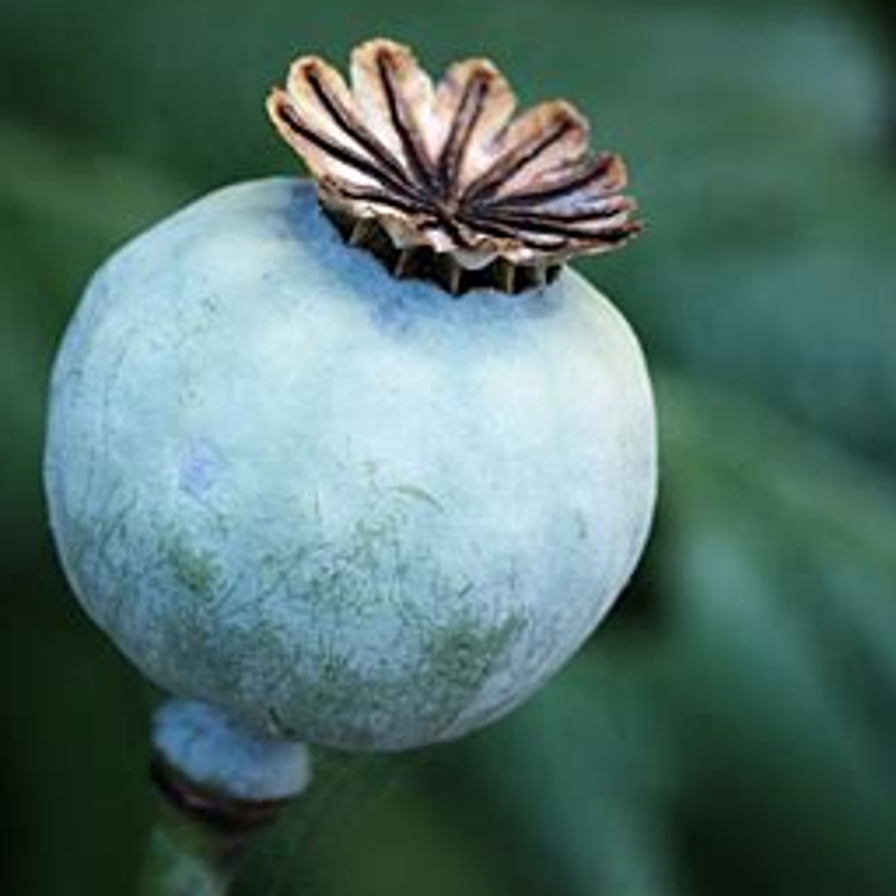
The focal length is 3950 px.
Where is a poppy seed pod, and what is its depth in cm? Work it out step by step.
Location: (362, 414)
Edge pixels: (243, 722), (495, 71)
Span in pixels = sqrt((495 - 243)^2 + (722 - 71)^2) = 698 px
Physical span: about 4.9 cm
Distance = focal length * physical span / span in pixels = 3950 * 4.9 / 698 = 27.7 cm
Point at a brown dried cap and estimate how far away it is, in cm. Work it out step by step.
Location: (453, 159)
Edge pixels: (271, 92), (638, 229)
Span in pixels = sqrt((638 - 271)^2 + (229 - 92)^2) = 392 px
Physical span: about 2.8 cm
Distance = focal length * physical span / span in pixels = 3950 * 2.8 / 392 = 28.2 cm
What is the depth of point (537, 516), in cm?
27.7
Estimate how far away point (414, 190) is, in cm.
27.9
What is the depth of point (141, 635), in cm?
28.4
